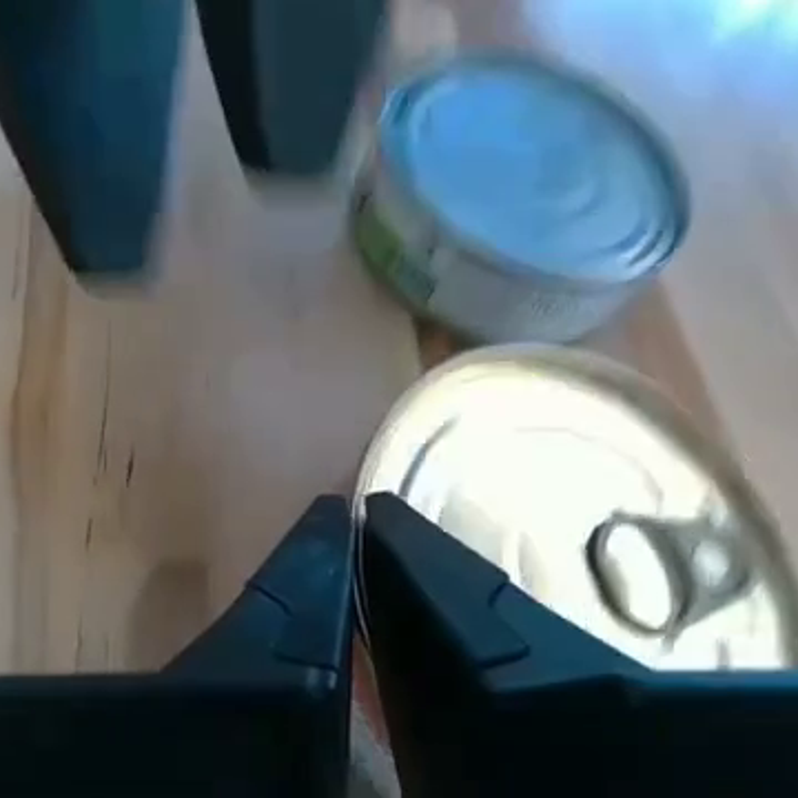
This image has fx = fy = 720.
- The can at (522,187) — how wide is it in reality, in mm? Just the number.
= 78
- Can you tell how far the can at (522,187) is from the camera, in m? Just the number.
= 0.180
